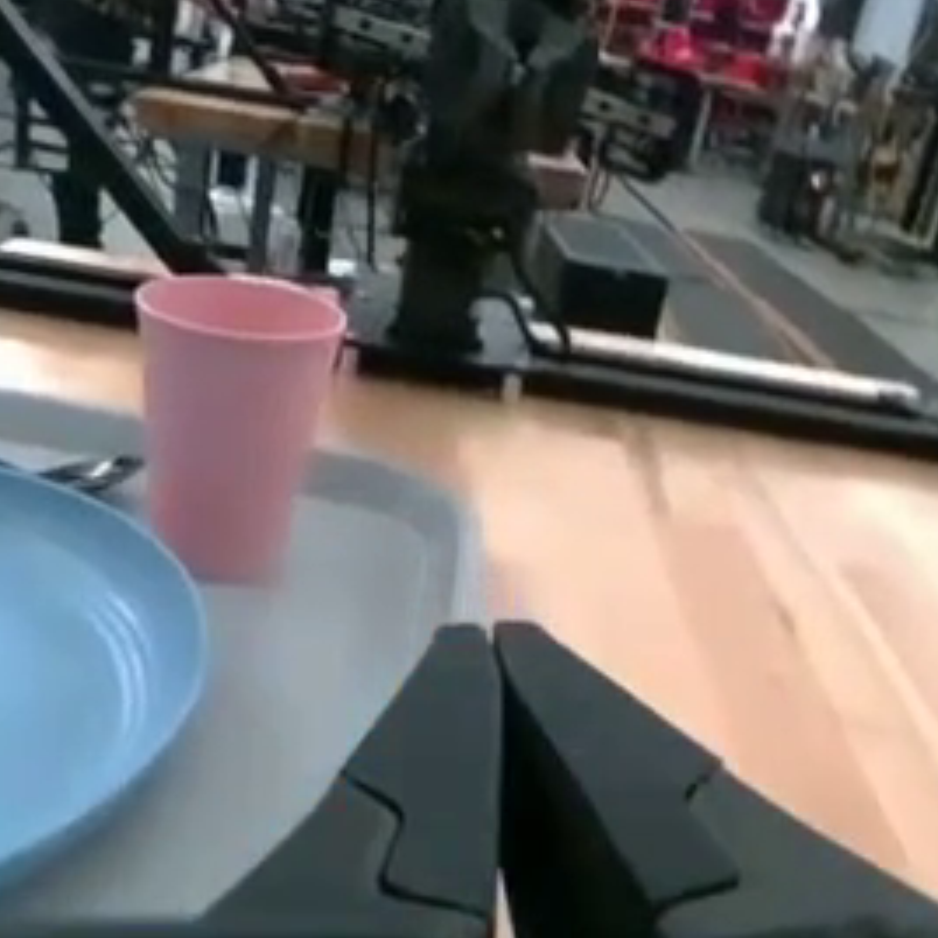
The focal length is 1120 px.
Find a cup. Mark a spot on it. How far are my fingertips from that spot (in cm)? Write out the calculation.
Where the fingertips would meet: at (510, 673), depth ≈ 10.9 cm
Cup: at (211, 369), depth ≈ 41.5 cm
Forward = object depth - fingertip depth = 41.5 - 10.9 = 30.6 cm
Right of the fingertips ≈ -8.1 cm
Down from the fingertips ≈ -6.0 cm
Distance = √(forward² + right² + down²) = √(30.6² + (-8.1)² + (-6.0)²) = 32.2 cm
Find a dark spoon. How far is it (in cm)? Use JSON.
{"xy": [117, 467], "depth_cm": 53.5}
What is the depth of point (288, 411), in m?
0.432
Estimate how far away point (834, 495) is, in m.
0.674
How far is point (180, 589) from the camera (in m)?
0.403
